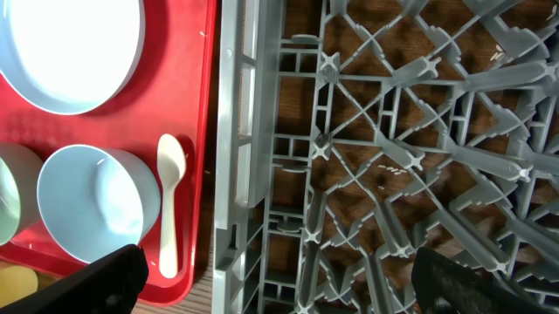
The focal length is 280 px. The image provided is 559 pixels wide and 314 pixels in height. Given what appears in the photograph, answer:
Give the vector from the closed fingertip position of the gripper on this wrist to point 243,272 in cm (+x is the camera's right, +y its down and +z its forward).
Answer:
(-2.6, 5.6, 12.6)

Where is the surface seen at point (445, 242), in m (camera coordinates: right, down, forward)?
(0.146, 0.075, 0.244)

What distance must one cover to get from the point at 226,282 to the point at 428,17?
24.3cm

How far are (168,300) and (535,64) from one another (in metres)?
0.352

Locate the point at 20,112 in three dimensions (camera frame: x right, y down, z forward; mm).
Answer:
(-294, -50, 321)

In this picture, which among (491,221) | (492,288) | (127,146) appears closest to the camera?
(492,288)

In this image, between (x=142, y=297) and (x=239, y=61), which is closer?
(x=239, y=61)

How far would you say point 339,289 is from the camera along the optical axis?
24.3 cm

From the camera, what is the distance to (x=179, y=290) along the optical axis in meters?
0.299

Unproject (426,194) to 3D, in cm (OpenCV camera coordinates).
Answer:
(12.7, 3.2, 23.9)

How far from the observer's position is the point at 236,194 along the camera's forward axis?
0.711ft

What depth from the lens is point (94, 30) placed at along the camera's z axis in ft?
0.920

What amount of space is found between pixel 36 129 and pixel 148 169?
15.5 cm

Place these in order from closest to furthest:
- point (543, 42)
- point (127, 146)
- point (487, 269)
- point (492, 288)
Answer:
point (492, 288) < point (487, 269) < point (543, 42) < point (127, 146)

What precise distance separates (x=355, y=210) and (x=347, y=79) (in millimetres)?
115

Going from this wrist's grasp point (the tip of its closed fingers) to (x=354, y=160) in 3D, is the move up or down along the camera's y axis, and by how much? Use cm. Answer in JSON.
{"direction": "up", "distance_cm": 3.2}

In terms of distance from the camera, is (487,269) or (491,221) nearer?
(487,269)

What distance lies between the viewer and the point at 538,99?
19.9 cm

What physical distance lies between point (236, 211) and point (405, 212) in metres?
0.148

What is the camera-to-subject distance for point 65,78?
0.296 m

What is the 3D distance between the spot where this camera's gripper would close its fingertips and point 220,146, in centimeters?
9.0

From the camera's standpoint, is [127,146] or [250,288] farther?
[127,146]

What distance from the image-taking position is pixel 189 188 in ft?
0.932

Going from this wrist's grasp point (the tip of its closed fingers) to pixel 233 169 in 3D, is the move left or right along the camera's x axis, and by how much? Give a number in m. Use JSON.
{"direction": "left", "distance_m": 0.026}

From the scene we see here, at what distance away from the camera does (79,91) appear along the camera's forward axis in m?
0.294

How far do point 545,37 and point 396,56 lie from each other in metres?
0.089

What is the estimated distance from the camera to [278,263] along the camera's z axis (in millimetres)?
279
